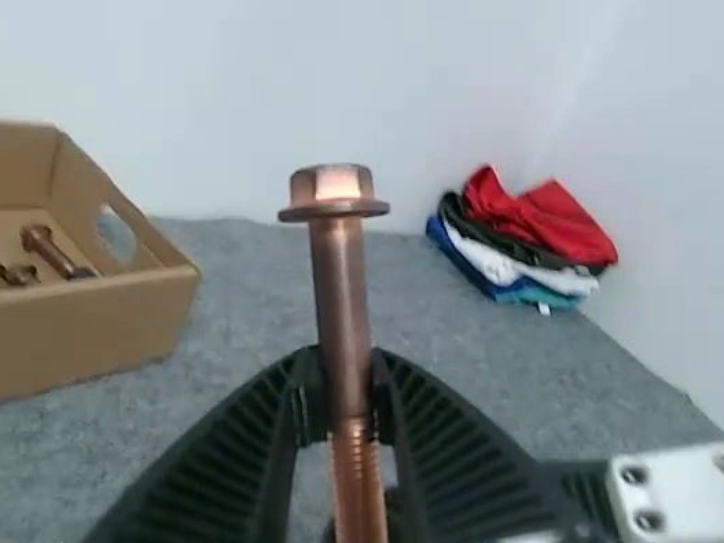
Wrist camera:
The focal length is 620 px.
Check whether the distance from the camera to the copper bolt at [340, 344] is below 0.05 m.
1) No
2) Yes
1) No
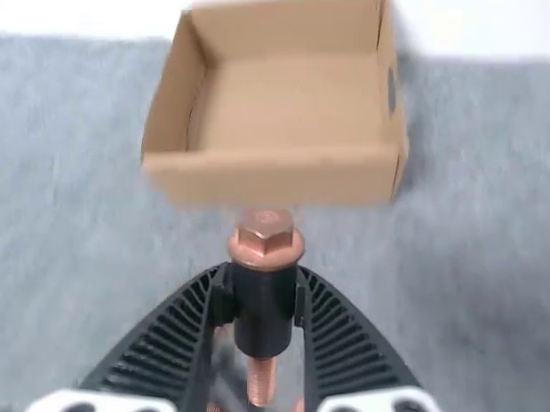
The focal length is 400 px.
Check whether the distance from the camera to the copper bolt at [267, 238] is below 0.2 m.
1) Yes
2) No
1) Yes
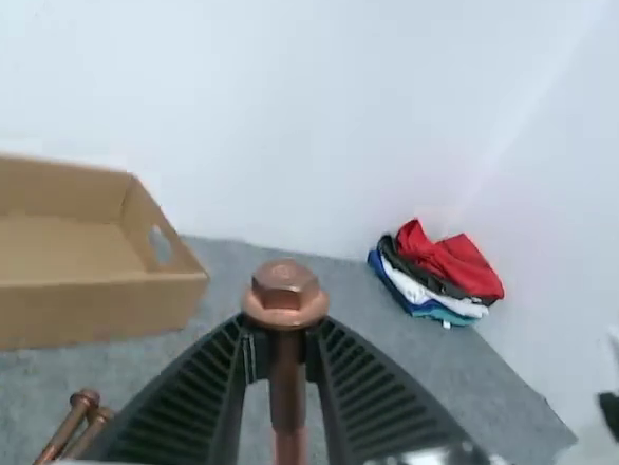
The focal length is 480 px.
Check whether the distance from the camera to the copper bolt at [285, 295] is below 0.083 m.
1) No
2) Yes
1) No
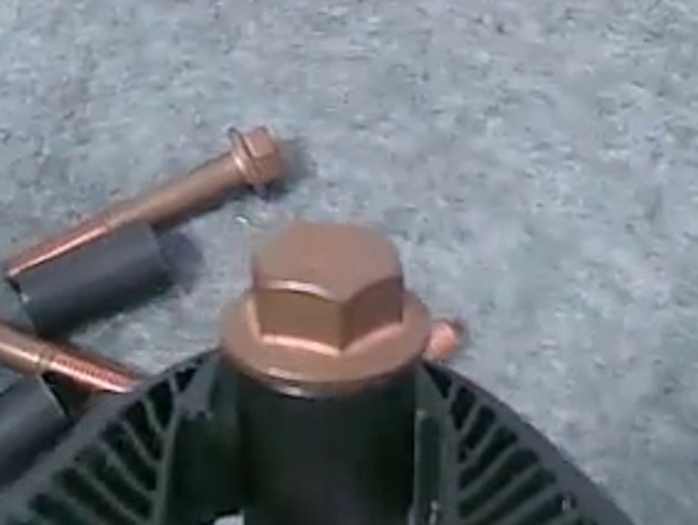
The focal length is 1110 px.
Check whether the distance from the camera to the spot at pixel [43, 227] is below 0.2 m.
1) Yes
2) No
2) No
